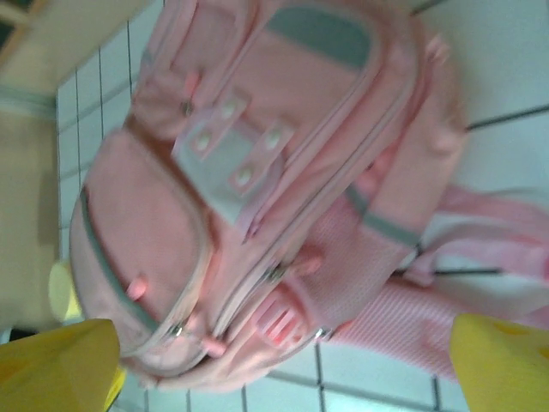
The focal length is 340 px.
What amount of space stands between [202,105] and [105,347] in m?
0.247

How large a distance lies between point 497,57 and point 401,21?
0.070 metres

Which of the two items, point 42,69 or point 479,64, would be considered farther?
point 42,69

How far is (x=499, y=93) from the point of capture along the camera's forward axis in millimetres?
224

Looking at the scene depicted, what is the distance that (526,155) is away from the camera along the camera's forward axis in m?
0.215

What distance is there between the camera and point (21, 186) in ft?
2.357

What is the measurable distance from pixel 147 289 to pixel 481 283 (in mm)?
241

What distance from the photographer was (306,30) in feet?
0.820

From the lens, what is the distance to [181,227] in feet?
0.835

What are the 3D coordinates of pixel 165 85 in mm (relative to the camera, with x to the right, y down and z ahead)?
(-112, -129, 349)

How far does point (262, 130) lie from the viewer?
24.8 cm

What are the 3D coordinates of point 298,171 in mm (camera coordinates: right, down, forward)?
(16, -25, 224)

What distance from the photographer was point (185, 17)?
13.88 inches

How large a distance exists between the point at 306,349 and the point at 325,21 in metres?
0.275

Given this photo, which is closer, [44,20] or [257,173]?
[257,173]

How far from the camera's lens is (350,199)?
0.241 m

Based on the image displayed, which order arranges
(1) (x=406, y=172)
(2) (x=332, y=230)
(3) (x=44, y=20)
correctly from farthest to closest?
(3) (x=44, y=20), (2) (x=332, y=230), (1) (x=406, y=172)

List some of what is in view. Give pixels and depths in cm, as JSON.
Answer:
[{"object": "backpack", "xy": [257, 189], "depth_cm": 23.2}, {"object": "disc", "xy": [62, 292], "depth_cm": 59.5}]
